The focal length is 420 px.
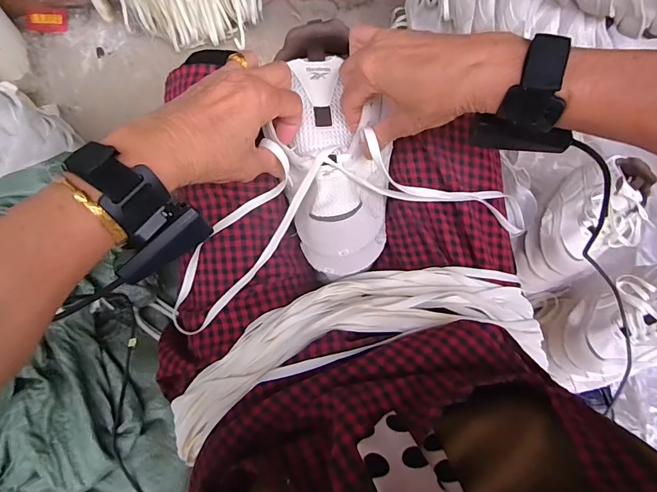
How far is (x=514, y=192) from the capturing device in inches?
28.69

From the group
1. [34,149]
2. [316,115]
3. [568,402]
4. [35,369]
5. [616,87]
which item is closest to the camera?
[616,87]

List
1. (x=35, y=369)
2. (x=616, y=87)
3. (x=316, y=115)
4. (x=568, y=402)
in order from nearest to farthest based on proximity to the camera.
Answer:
(x=616, y=87) → (x=568, y=402) → (x=316, y=115) → (x=35, y=369)

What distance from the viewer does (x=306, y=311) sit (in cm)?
37.9

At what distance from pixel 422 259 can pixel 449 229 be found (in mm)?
42

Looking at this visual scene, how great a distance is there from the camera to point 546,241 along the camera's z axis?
67.9 cm

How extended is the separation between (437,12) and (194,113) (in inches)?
24.66

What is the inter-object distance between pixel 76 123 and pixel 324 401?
2.946 feet

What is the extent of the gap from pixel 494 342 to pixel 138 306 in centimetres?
56.7

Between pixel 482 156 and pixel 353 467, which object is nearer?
pixel 353 467

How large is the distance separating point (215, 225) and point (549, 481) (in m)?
0.315

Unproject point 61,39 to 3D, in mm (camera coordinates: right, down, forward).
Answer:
(-581, -452, 916)

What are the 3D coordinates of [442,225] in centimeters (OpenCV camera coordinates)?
(11.0, -2.0, 40.2)

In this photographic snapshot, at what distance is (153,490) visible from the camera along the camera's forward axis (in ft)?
1.959

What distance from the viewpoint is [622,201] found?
2.136 feet

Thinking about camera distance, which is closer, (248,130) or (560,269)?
(248,130)

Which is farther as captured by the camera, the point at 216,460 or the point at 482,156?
the point at 482,156

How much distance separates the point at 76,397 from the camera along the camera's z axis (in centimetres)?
59.4

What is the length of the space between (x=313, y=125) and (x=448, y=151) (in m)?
0.131

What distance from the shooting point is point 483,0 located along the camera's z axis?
678 millimetres

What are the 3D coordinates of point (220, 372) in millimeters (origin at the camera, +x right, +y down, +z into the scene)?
(-97, 114, 375)

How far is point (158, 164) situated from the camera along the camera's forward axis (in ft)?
0.866

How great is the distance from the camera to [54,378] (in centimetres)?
58.7
